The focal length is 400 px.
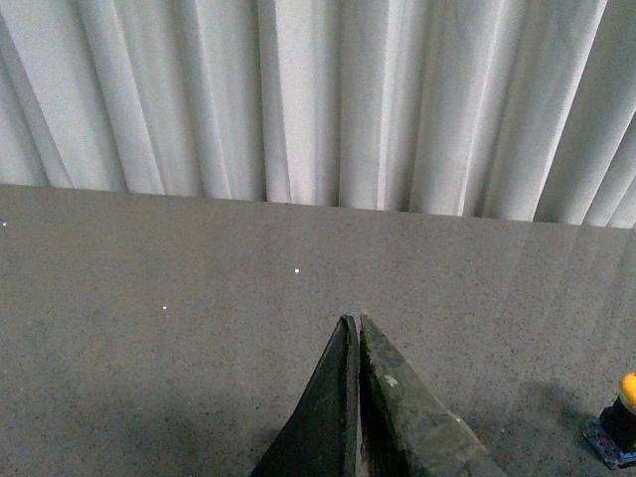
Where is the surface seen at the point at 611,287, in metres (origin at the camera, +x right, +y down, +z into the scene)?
(0.383, 0.056, 0.512)

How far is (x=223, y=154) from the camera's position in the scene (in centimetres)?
68.0

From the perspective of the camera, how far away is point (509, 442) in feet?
1.073

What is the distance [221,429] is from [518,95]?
0.583m

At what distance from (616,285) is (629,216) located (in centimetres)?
20.8

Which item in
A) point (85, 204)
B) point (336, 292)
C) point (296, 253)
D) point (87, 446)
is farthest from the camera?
point (85, 204)

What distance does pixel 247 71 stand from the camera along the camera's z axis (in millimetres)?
610

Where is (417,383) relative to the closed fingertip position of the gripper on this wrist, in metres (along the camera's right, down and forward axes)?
(0.010, 0.004, -0.028)

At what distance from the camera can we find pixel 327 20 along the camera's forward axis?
0.562 m

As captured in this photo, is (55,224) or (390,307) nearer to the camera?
(390,307)

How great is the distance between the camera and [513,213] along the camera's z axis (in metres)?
0.659

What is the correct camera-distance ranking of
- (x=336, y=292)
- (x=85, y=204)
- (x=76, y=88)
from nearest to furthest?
1. (x=336, y=292)
2. (x=76, y=88)
3. (x=85, y=204)

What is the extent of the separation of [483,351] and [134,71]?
0.630 metres

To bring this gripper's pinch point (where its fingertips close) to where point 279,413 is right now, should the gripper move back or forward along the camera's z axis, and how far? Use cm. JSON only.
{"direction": "forward", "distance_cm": 24.9}

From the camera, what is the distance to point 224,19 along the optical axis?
569mm

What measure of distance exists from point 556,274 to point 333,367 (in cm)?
56.4

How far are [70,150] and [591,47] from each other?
2.751ft

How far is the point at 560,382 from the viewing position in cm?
38.0

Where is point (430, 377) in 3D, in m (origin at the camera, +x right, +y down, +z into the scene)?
(0.110, 0.130, 0.386)

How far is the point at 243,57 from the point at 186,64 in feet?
0.290

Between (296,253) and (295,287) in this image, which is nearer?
(295,287)

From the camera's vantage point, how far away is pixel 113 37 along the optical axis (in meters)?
0.576

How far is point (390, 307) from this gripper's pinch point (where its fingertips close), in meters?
0.386

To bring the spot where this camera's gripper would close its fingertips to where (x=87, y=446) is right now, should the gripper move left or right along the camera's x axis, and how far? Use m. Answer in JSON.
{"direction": "left", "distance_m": 0.199}

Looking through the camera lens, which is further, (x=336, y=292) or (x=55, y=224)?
(x=55, y=224)

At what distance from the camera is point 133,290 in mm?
505

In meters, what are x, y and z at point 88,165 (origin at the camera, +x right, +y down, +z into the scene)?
(-0.421, -0.145, 0.724)
